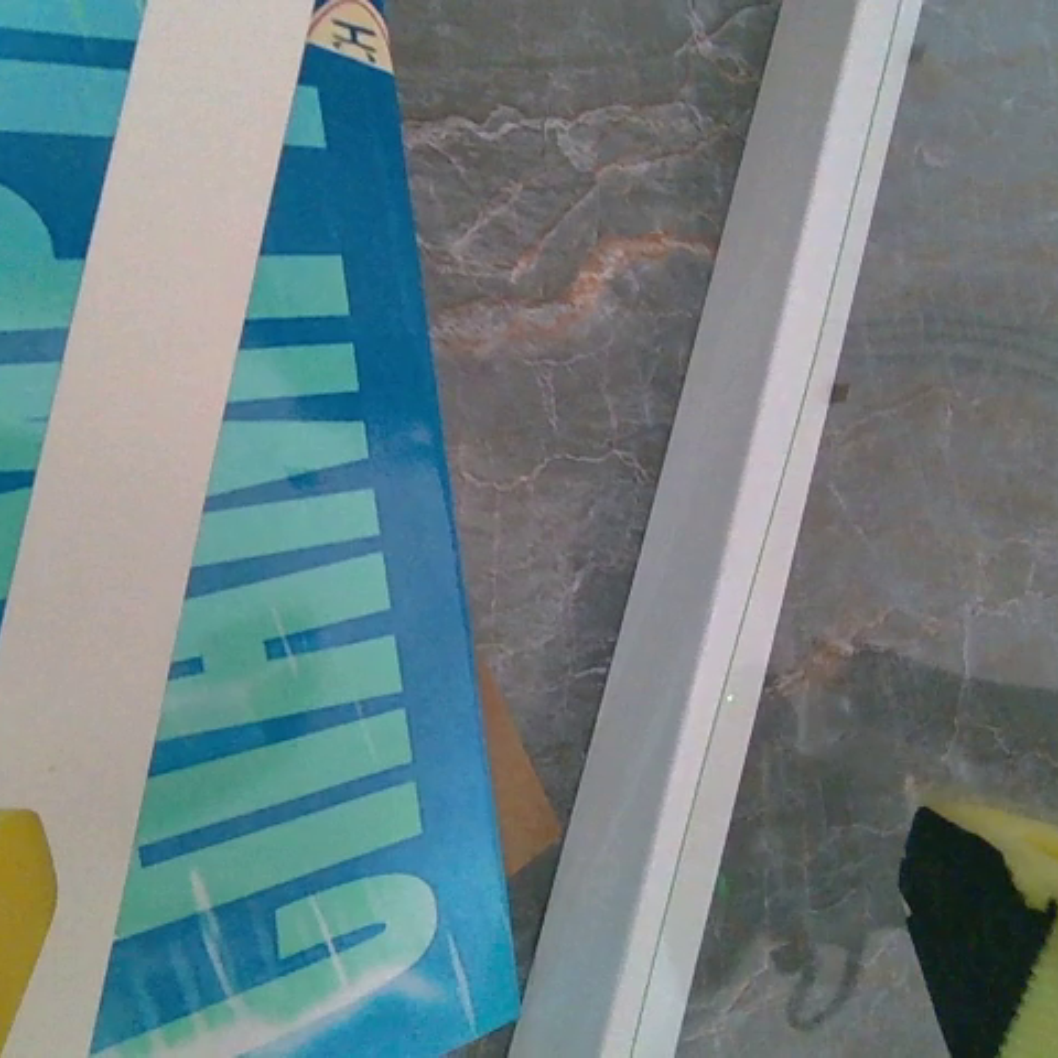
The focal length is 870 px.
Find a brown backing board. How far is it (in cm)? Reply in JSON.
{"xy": [519, 805], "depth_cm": 17.4}
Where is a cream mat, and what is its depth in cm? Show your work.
Pixel: (144, 441)
Endpoints: (31, 502), (197, 538)
Span in pixels = √((197 - 31)² + (538 - 502)²) = 170 px
Real span ≈ 2.5 cm
Depth = focal length · real span / span in pixels = 870 · 2.5 / 170 = 12.8 cm
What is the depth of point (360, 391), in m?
0.154
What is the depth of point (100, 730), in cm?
13.4
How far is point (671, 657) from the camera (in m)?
0.171
